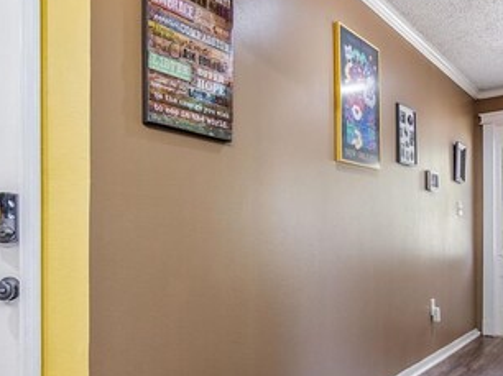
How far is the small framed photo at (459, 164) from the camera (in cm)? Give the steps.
Edge pixels: (459, 141), (459, 183)
Real size ≈ 36.7 cm
Size in the image = 183 − 141 = 42 px
Focal length ≈ 450 px
Distance from the camera = focal length × real size ÷ size in the image = 450 × 36.7 ÷ 42 = 393.2 cm
